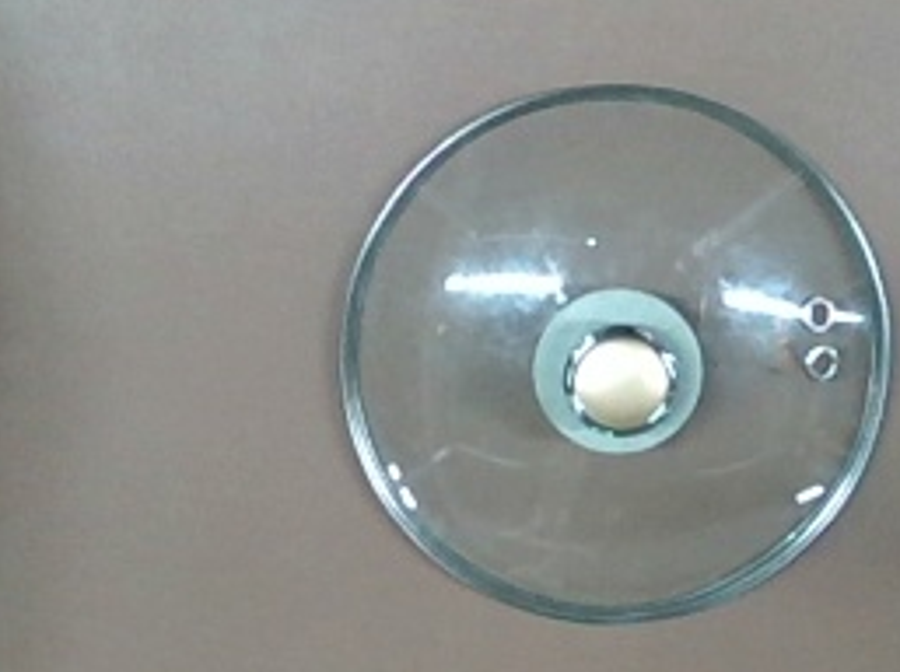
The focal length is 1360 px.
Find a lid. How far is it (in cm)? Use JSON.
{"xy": [618, 344], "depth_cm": 54.4}
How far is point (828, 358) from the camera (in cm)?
59.9
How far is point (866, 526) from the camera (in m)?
0.610
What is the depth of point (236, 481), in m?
0.619
